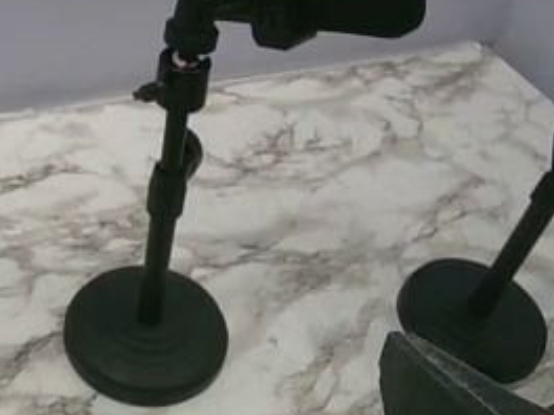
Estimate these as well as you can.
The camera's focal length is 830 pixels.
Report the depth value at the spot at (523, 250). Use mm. 591 millimeters
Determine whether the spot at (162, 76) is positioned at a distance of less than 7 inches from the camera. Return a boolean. False
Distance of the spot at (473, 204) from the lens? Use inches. 29.8 inches
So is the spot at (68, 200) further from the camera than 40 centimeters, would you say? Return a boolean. True
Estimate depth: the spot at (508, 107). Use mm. 892 millimeters
